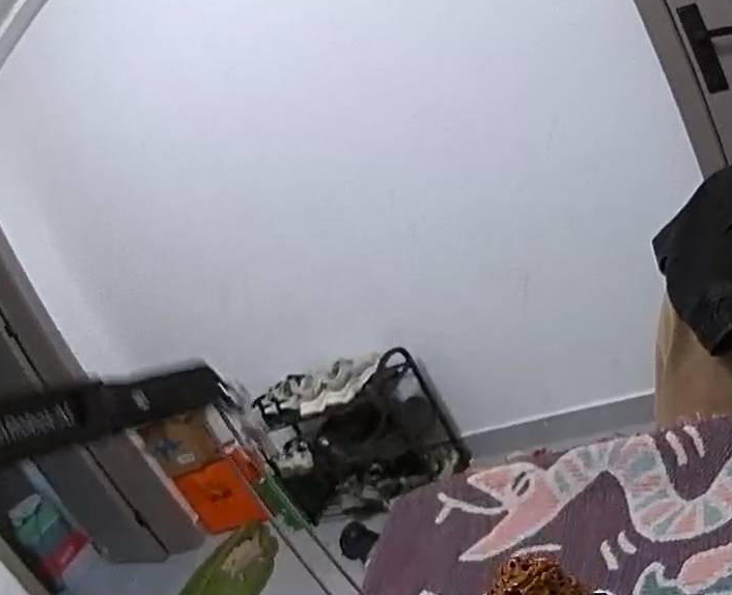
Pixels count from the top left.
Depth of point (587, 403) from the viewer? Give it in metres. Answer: 1.896 metres
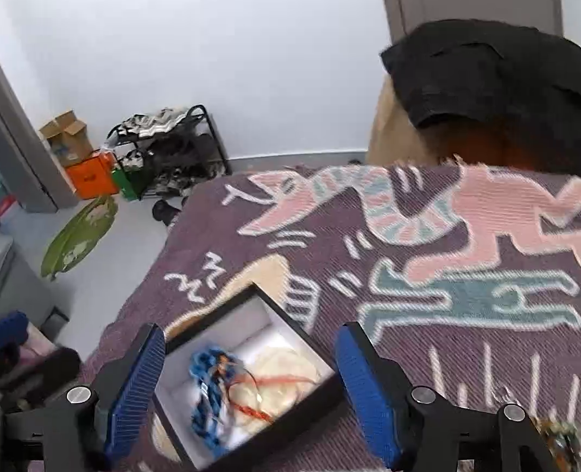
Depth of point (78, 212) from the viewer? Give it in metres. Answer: 2.200 metres
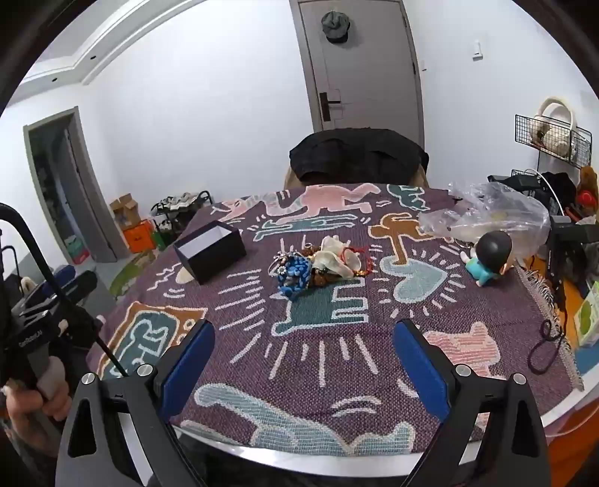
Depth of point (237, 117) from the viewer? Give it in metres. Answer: 1.570 metres
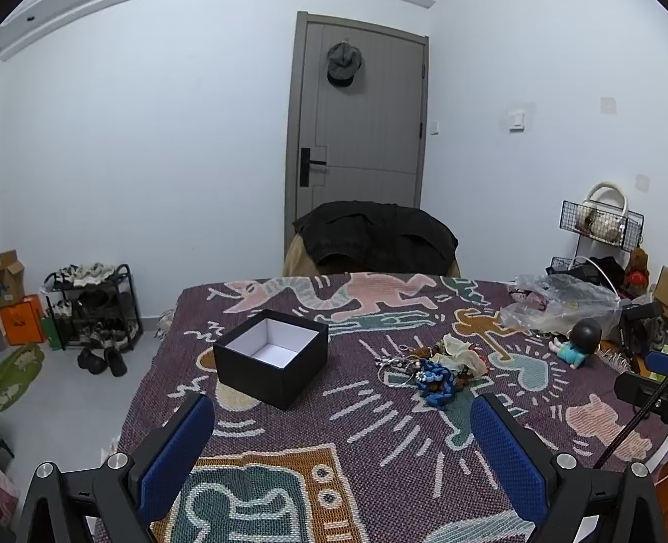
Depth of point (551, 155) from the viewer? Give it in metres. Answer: 0.929 metres
